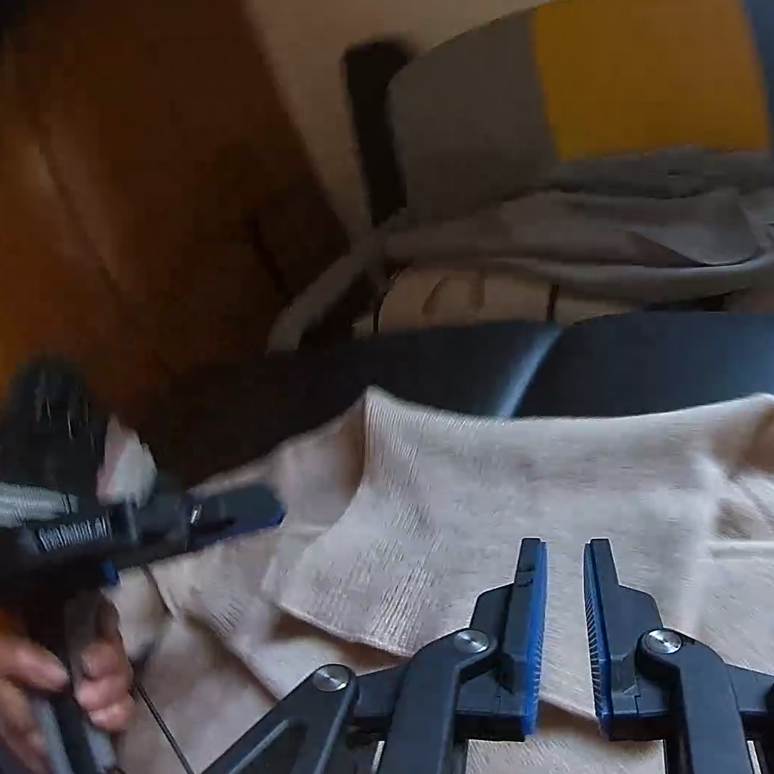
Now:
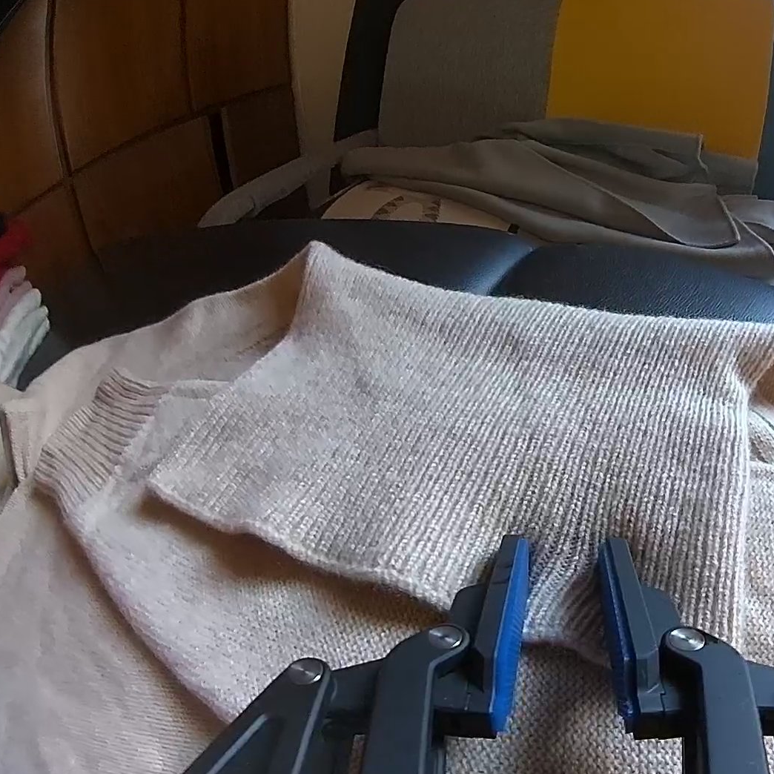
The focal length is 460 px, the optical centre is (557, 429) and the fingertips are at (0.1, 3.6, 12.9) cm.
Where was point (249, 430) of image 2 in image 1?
[349, 563]
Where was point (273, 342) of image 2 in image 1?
[354, 487]
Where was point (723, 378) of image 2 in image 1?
[695, 467]
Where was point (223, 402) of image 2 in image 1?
[327, 542]
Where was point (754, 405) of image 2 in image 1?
[737, 478]
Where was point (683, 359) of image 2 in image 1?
[660, 456]
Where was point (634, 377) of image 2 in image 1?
[617, 482]
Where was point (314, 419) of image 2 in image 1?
[394, 551]
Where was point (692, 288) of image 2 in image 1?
[695, 351]
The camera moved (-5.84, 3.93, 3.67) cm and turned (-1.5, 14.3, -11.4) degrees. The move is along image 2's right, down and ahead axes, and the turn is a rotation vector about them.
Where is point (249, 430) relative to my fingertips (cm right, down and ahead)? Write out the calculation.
Match in image 1: (349, 563)
Lens distortion: too large to triangulate
Depth ≈ 14.4 cm
Right of the camera ≈ -11.6 cm
Down from the camera ≈ 0.0 cm
Offset = (right, down, depth) - fingertips = (-11.6, 0.0, 14.4) - (0.1, 3.6, 12.9) = (-11.7, -3.6, 1.5) cm
If I closed now, would that point be between the fingertips? no
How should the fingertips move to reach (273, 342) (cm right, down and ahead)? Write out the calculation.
Match in image 1: (354, 487)
Lens distortion: too large to triangulate
Depth ≈ 20.1 cm
Right of the camera ≈ -14.6 cm
Down from the camera ≈ -4.5 cm
Offset = (right, down, depth) - fingertips = (-14.6, -4.5, 20.1) - (0.1, 3.6, 12.9) = (-14.7, -8.1, 7.2) cm
If I closed now, would that point be between the fingertips? no
